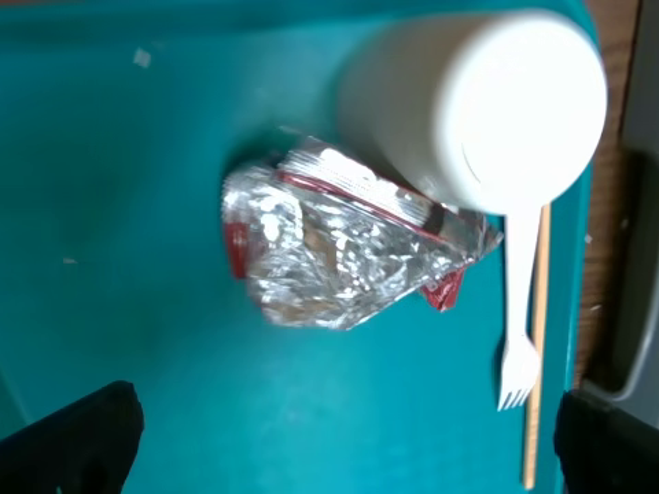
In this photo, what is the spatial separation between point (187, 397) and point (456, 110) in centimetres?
19.0

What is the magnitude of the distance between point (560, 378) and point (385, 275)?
16.6 cm

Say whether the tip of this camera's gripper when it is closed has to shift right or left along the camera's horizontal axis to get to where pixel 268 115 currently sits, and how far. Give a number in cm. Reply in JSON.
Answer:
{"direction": "left", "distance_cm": 3.0}

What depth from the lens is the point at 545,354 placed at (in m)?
0.263

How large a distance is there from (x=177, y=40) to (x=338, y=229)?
0.096 meters

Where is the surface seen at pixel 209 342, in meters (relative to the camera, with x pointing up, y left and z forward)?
(-0.047, 0.059, 0.221)

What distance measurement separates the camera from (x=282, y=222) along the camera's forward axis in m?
0.167

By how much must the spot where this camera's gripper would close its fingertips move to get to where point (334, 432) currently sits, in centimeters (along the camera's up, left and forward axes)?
(-7.3, 0.1, 16.1)

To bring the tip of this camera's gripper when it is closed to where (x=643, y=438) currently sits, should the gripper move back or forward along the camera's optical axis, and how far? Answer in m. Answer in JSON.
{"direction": "back", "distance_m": 0.027}

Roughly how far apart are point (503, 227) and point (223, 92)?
15.2 cm

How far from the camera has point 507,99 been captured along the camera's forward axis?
0.392ft

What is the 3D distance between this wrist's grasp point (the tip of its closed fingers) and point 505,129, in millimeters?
85

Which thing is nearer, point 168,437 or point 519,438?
point 168,437

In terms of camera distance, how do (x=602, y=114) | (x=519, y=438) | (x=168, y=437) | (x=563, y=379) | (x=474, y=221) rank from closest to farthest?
(x=602, y=114) < (x=474, y=221) < (x=168, y=437) < (x=563, y=379) < (x=519, y=438)

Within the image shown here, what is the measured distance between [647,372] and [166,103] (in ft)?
0.926

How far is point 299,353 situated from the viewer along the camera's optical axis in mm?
234

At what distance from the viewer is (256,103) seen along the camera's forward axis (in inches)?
7.43

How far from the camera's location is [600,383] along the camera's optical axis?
0.913 feet

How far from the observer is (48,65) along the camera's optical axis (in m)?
0.168

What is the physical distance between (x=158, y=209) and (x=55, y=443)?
13.6cm

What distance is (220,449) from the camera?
0.801 feet

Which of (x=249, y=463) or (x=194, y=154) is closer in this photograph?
(x=194, y=154)

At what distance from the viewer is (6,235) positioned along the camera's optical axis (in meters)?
0.186

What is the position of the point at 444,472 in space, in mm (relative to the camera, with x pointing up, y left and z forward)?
(-148, -75, 287)

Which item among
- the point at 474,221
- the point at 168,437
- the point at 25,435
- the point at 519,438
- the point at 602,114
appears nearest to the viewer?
the point at 25,435

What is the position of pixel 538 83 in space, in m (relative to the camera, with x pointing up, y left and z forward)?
(0.045, -0.058, 0.119)

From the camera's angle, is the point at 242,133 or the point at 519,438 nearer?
the point at 242,133
